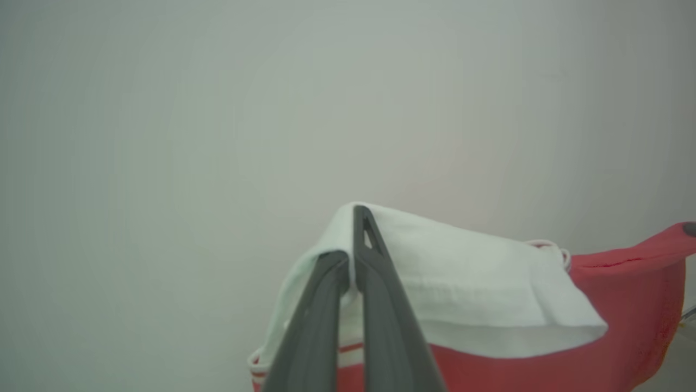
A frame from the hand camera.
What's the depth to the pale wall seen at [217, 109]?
29.9 cm
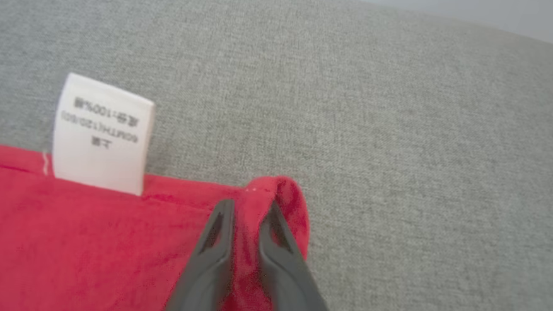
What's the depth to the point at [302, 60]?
17.9 cm
